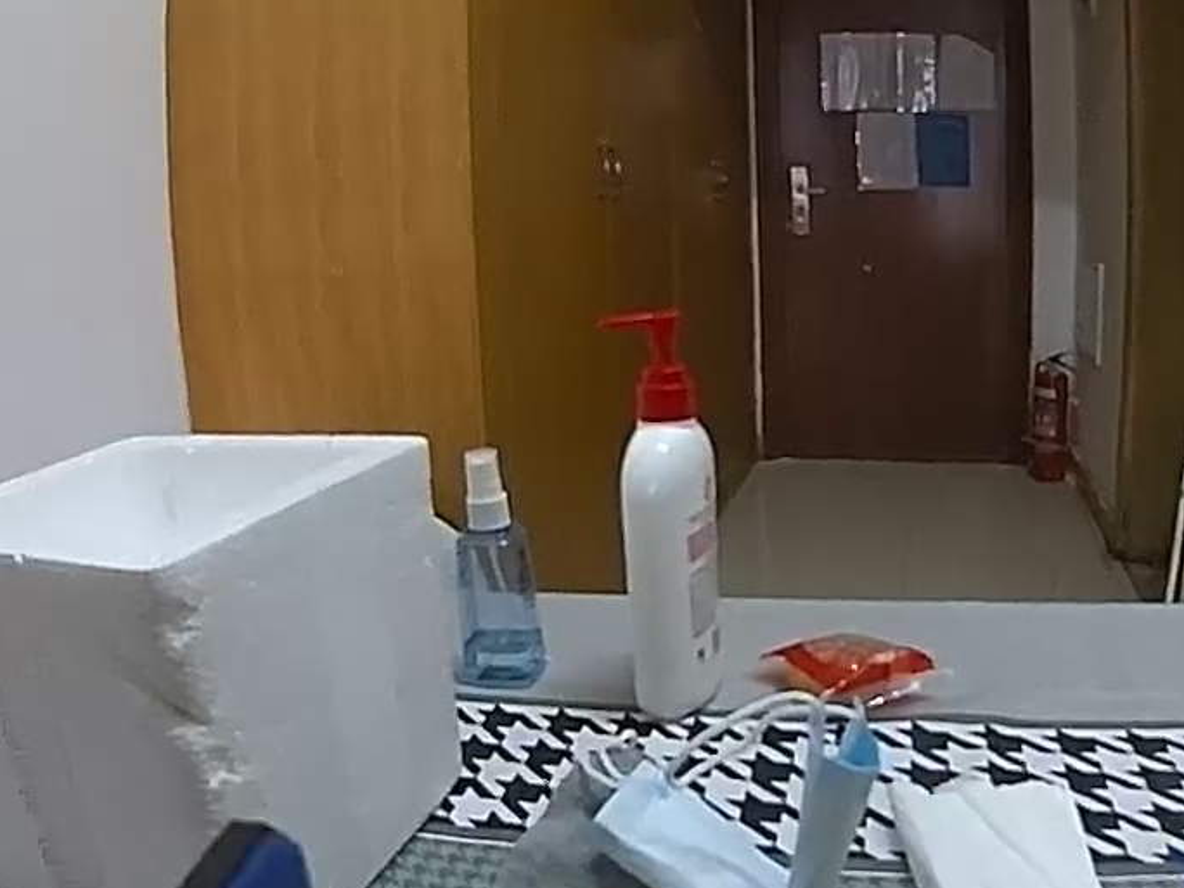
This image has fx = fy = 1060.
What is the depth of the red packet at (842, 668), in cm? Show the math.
Actual size ≈ 9.3 cm
Endpoints: (762, 658), (932, 679)
Apparent size = √((932 − 762)² + (679 − 658)²) = 171 px
Depth = focal length × actual size ÷ apparent size = 1060 × 9.3 ÷ 171 = 57.6 cm
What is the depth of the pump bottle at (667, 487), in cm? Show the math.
Actual size ≈ 20.1 cm
Endpoints: (657, 311), (682, 717)
Apparent size = √((682 − 657)² + (717 − 311)²) = 407 px
Depth = focal length × actual size ÷ apparent size = 1060 × 20.1 ÷ 407 = 52.3 cm
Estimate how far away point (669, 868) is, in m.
0.370
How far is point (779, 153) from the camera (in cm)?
385.5
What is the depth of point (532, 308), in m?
1.796
